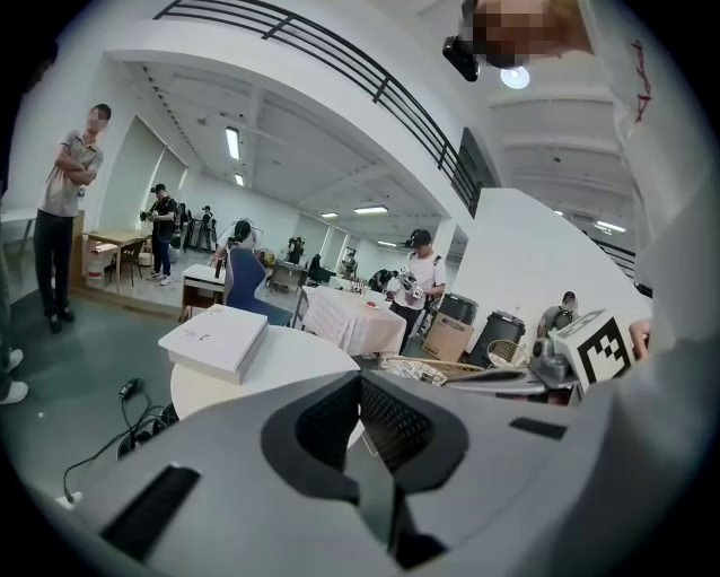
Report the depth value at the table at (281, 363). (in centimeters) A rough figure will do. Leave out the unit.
42
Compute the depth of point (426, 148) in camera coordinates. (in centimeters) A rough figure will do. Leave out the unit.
214
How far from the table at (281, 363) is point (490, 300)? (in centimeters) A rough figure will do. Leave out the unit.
363
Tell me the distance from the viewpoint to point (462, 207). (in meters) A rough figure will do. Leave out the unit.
2.83
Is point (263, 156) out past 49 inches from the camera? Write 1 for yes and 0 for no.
1
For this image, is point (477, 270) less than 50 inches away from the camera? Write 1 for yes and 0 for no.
0
